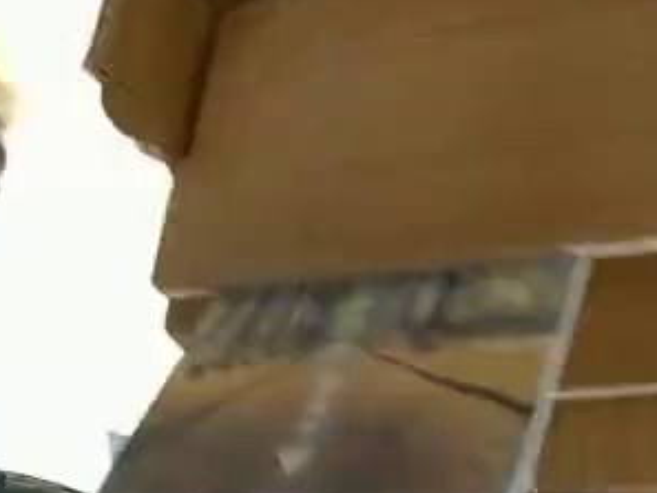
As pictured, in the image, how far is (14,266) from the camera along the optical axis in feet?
1.212

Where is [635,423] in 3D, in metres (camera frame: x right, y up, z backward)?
(0.048, -0.028, -0.146)

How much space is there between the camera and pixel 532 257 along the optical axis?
0.364ft

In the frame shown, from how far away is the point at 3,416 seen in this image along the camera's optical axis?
3378 mm

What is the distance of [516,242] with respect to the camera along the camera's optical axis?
11.2cm

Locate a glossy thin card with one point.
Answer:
(348,394)

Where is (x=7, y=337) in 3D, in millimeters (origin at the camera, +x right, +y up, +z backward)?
(-153, -44, -463)

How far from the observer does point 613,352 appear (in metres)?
0.128

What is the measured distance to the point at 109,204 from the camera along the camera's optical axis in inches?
12.10

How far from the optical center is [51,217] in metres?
0.323

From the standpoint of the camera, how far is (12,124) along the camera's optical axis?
0.267 metres
